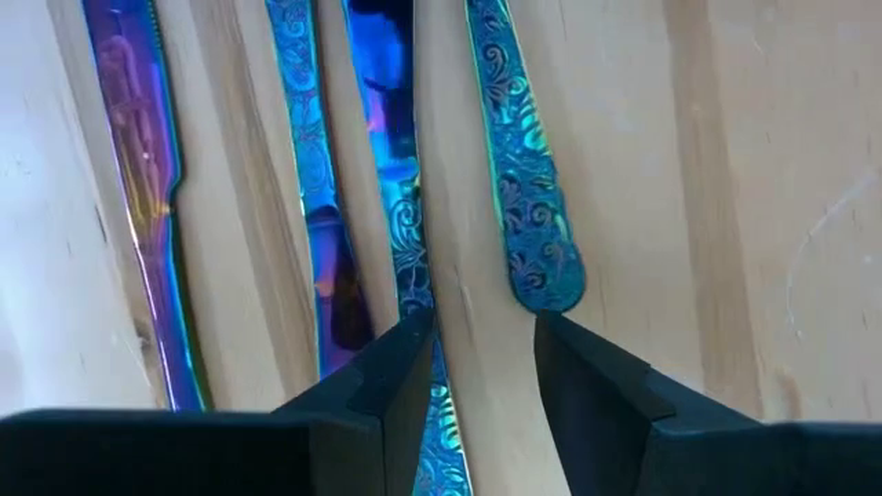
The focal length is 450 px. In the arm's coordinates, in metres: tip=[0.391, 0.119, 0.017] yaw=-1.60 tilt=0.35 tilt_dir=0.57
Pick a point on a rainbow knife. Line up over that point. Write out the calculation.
Rainbow knife: pixel (546, 269)
Going straight down, the gripper lands at: (490, 322)
Error right in the picture ≈ 0.015 m
Error up in the picture ≈ 0.014 m
Picture right, in the arm's axes = (cos(yaw), sin(yaw)) = (cos(-1.60), sin(-1.60)) = (-0.029, -1.000)
Picture up, in the arm's axes = (-sin(yaw), cos(yaw)) = (1.000, -0.029)
Move = error right × picture right + error up × picture up = 0.015 × (-0.029, -1.000) + 0.014 × (1.000, -0.029) = (0.014, -0.015) m
New position = tip + move = (0.391, 0.119) + (0.014, -0.015) = (0.405, 0.104) m
Distance to move = √(0.014² + (-0.015)²) = 0.021 m
Lined up before moving (within 0.02 m)? 0.021 ≥ 0.02, so no
